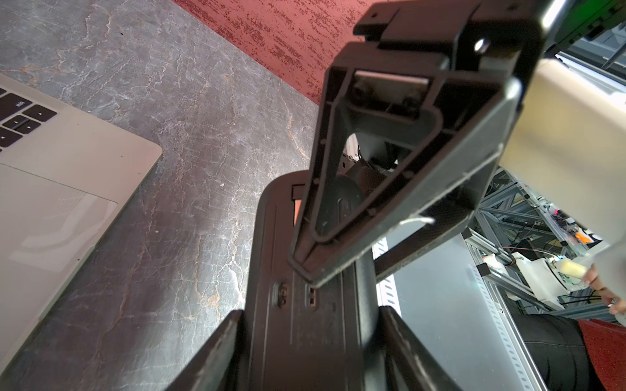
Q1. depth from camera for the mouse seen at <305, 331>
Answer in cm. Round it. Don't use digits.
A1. Seven centimetres.

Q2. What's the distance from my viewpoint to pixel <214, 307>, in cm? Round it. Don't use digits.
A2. Twenty-two centimetres.

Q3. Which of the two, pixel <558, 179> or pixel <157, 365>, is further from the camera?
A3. Pixel <157, 365>.

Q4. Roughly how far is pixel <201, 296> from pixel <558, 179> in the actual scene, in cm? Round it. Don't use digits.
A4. Twenty-six centimetres.

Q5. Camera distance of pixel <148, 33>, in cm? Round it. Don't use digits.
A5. Thirty-seven centimetres.

